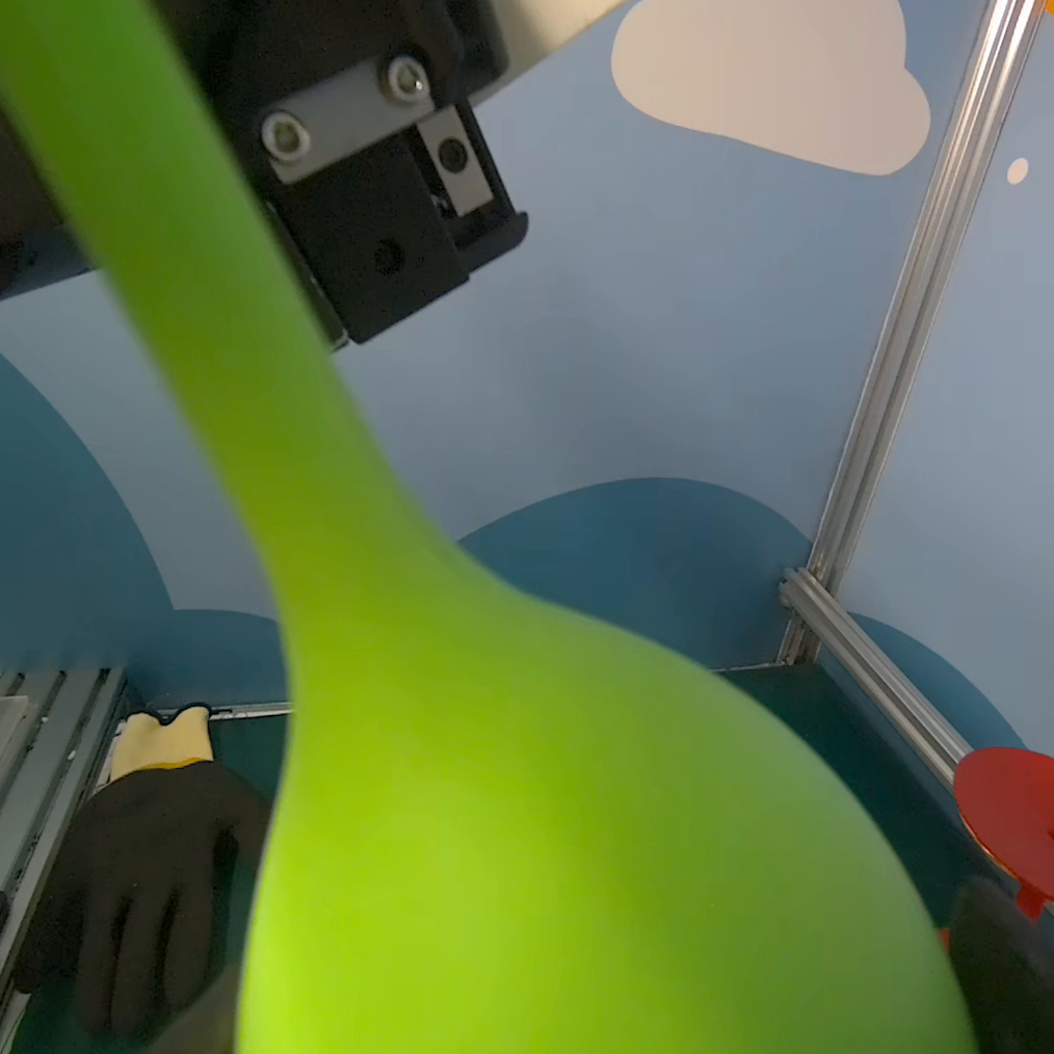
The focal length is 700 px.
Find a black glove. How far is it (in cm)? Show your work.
Pixel: (129, 893)
Opposite edges: (57, 856), (212, 923)
Span in the image = sqrt((212 - 57)^2 + (923 - 856)^2) = 169 px
True span: about 11.0 cm
Distance from the camera = focal length * true span / span in the image = 700 * 11.0 / 169 = 45.6 cm
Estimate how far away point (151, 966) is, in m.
0.421
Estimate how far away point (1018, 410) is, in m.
0.625
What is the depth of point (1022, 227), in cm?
62.1
